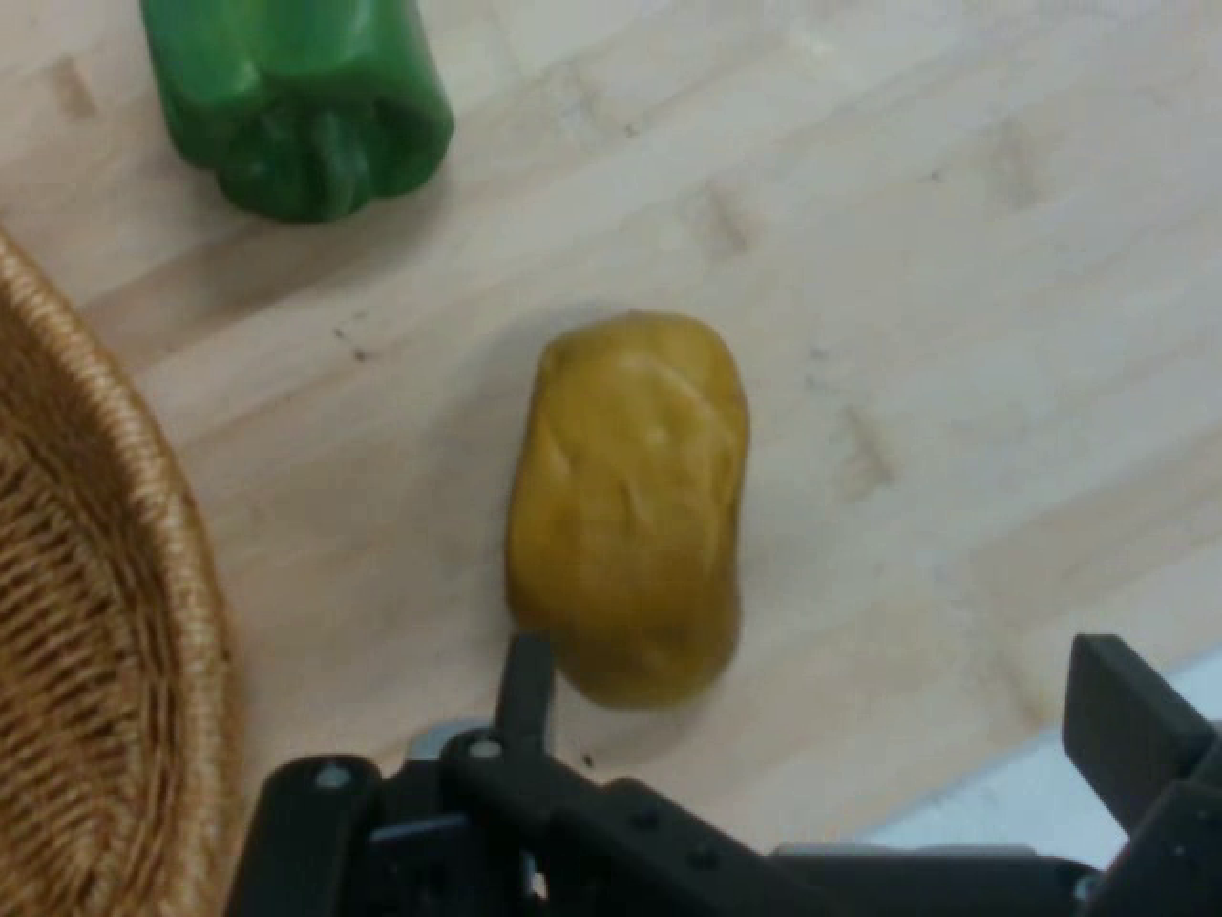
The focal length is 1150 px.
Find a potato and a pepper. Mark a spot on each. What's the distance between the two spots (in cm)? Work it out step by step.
Potato: pixel (629, 505), depth ≈ 25.0 cm
Pepper: pixel (298, 98), depth ≈ 26.1 cm
Offset in the image plane ≈ 11.7 cm
Depth offset = 26.1 − 25.0 = 1.1 cm
Total distance = √(offset in the image plane² + depth offset²) = √(11.7² + 1.1²) = 11.8 cm
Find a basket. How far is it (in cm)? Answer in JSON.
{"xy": [96, 652], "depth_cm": 29.8}
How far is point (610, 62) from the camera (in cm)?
31.7
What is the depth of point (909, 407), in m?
0.300
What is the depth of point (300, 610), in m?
0.301
